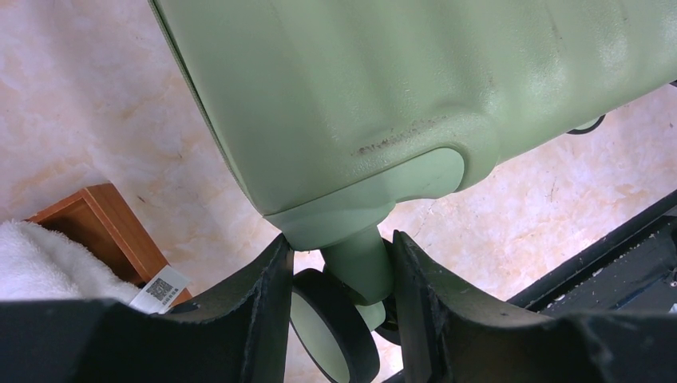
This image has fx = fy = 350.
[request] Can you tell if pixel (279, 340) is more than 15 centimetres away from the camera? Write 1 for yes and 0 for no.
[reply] 0
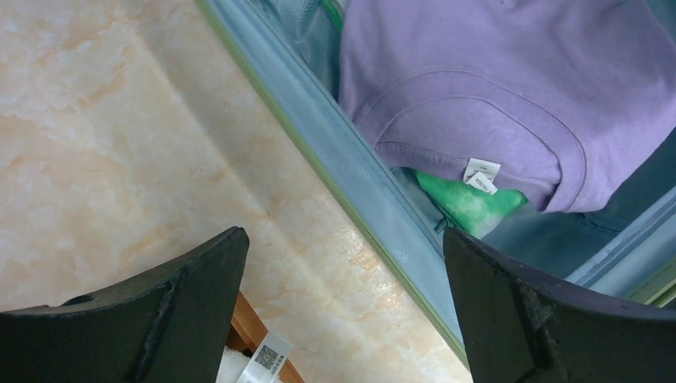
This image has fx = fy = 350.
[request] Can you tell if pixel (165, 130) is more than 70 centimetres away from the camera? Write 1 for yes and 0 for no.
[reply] 0
